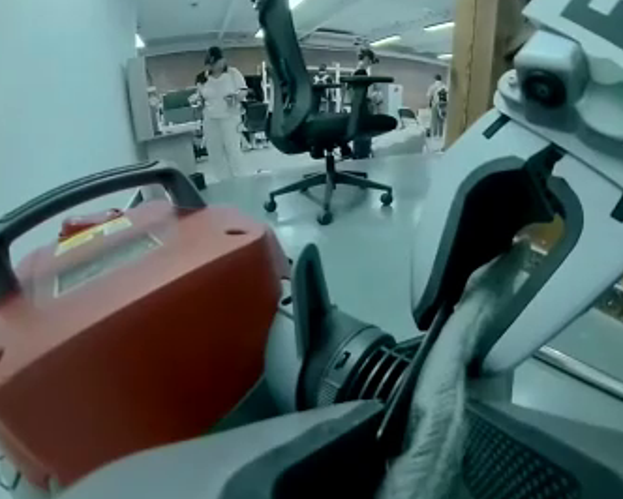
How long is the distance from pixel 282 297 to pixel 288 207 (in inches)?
55.33

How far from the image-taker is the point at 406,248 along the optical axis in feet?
3.274

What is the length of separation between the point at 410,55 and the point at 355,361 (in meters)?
6.350

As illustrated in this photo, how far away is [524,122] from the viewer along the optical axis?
0.308ft

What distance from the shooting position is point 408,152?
10.128 ft

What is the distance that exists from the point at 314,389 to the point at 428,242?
0.286 feet

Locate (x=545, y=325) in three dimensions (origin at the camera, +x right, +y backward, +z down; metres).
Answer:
(0.085, -0.079, 0.029)

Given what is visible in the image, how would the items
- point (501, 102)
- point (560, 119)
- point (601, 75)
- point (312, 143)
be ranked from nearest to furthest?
1. point (601, 75)
2. point (560, 119)
3. point (501, 102)
4. point (312, 143)

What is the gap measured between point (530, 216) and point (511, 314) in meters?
0.068

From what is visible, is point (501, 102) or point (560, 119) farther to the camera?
point (501, 102)

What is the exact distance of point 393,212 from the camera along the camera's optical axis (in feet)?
4.353

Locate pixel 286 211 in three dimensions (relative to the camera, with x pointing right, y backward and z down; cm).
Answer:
(-13.0, -149.7, -19.4)

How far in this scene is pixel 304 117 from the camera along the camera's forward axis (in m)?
1.160

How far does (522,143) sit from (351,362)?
124 mm

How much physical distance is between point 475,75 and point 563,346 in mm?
754

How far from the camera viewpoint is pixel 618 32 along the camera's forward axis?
45mm

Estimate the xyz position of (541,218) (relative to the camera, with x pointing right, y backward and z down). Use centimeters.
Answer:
(12.0, -11.8, -1.9)

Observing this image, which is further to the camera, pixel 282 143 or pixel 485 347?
pixel 282 143

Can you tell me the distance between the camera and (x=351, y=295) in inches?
31.15

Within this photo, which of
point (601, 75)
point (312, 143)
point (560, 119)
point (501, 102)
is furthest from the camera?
point (312, 143)

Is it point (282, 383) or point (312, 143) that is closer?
point (282, 383)

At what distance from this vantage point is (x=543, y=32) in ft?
0.223

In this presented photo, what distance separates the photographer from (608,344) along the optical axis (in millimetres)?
406
